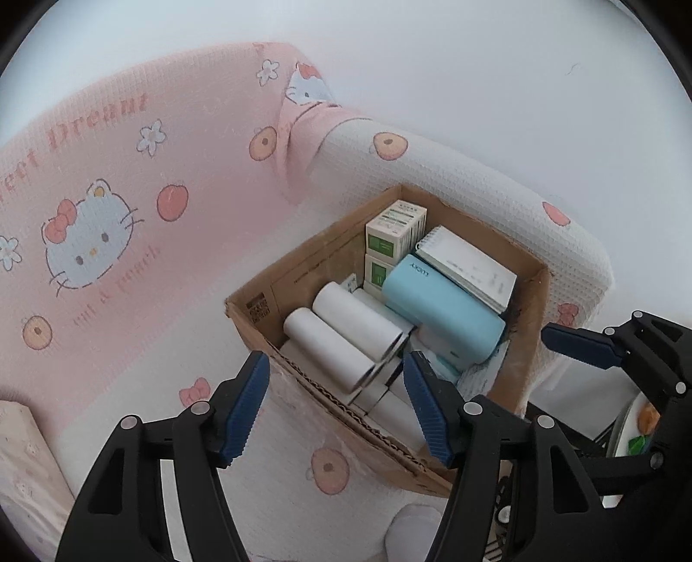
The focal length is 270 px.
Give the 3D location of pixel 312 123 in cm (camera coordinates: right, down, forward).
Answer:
(-5.1, -27.5, 38.0)

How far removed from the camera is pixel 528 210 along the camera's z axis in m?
0.271

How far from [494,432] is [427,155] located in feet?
1.186

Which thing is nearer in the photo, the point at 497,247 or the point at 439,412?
the point at 439,412

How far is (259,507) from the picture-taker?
0.809 feet

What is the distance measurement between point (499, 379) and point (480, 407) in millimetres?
181

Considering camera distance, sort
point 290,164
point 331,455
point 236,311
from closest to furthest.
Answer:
point 236,311 < point 331,455 < point 290,164

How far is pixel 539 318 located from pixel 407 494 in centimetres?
27.5

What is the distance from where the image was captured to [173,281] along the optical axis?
1.396 feet

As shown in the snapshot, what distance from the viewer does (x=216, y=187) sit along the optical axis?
16.29 inches

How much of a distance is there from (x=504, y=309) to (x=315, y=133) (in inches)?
15.15

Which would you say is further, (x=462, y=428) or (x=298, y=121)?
(x=298, y=121)

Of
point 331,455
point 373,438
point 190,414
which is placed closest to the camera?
point 190,414

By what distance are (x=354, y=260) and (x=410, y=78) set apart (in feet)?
1.055

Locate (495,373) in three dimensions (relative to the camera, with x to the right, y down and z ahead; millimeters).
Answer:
(156, 86, 231)

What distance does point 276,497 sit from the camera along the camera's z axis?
0.850 ft

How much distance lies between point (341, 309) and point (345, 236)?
8.7 cm

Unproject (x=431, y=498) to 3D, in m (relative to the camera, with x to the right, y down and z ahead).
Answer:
(0.121, 0.285, 0.265)

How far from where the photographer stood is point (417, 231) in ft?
1.121

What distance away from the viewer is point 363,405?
309 mm

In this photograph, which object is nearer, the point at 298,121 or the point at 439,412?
the point at 439,412

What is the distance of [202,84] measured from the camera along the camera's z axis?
0.928 ft

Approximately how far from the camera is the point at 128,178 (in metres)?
0.277
